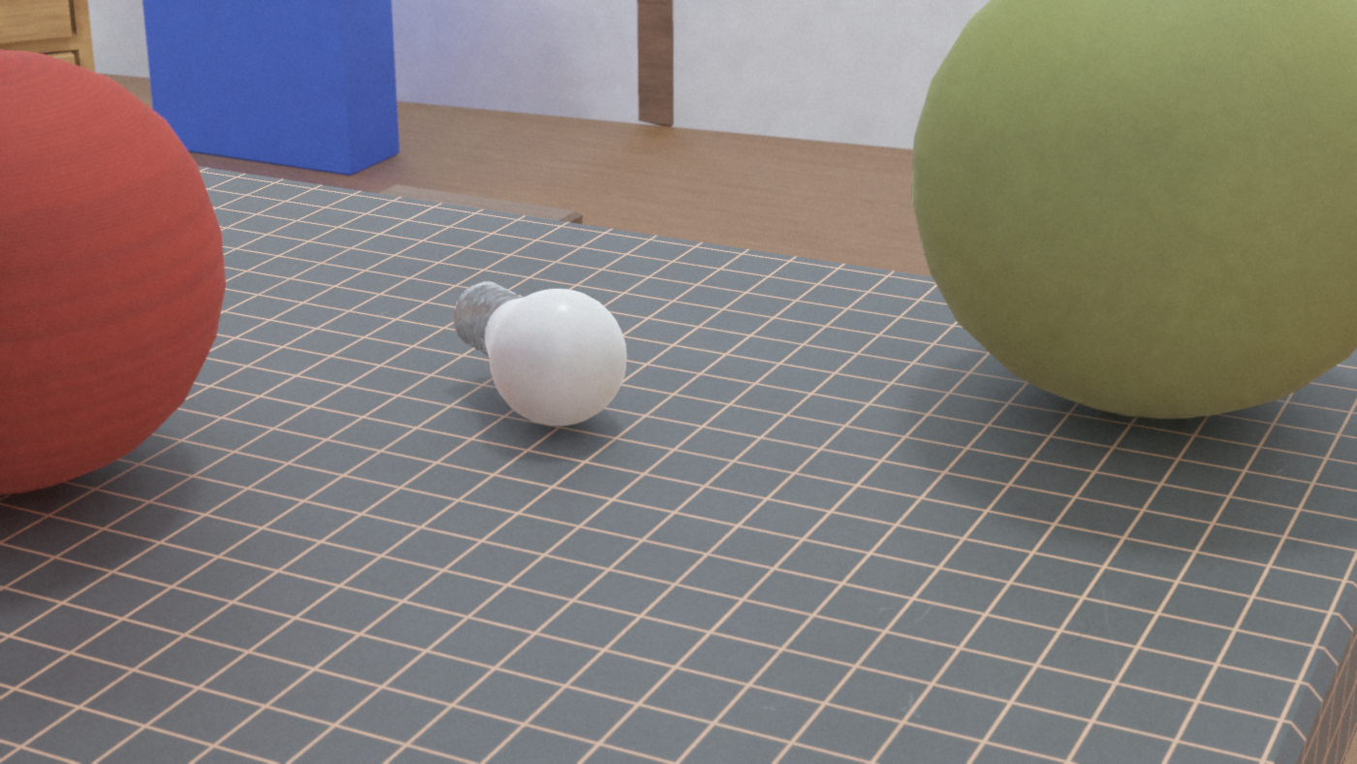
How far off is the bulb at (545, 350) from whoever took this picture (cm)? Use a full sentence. The bulb at (545, 350) appears at a camera distance of 34.5 cm.
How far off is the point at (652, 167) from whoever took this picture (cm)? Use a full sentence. The point at (652, 167) appears at a camera distance of 297.5 cm.
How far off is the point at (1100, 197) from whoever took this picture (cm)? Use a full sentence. The point at (1100, 197) appears at a camera distance of 32.0 cm.
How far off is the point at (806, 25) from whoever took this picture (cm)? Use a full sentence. The point at (806, 25) appears at a camera distance of 304.5 cm.
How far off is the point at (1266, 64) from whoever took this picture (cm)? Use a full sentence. The point at (1266, 64) appears at a camera distance of 31.8 cm.
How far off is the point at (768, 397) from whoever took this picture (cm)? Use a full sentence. The point at (768, 397) appears at a camera distance of 36.9 cm.
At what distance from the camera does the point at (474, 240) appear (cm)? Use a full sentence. The picture puts the point at (474, 240) at a depth of 44.9 cm.
